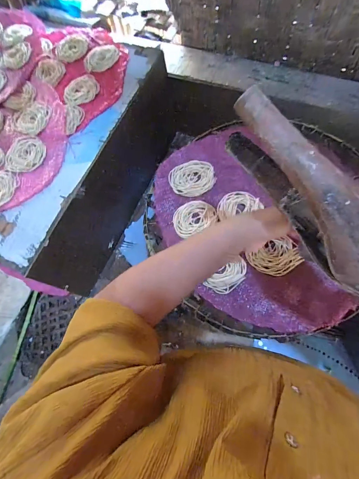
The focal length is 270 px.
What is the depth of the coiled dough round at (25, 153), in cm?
49.8
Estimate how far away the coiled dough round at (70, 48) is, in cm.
58.7
